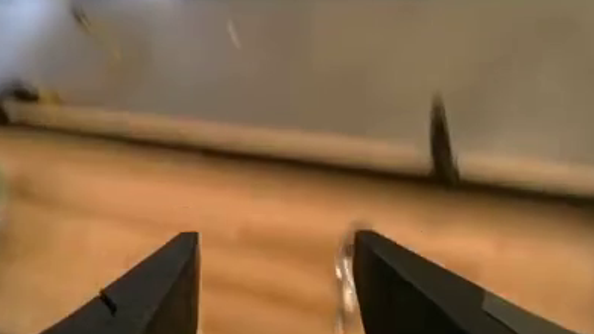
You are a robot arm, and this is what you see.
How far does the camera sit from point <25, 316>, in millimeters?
Along the camera's viewing axis, point <25, 316> is 500 mm out.

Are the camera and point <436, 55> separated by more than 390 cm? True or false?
False

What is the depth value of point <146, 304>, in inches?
In camera coordinates, point <146, 304> has a depth of 2.7 in.

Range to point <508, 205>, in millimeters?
The range from the camera to point <508, 205> is 459 mm.

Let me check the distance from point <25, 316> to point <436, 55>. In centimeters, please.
Point <25, 316> and point <436, 55> sit about 144.8 cm from each other.

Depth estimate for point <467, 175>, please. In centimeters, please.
The distance from the camera to point <467, 175> is 46.4 cm.

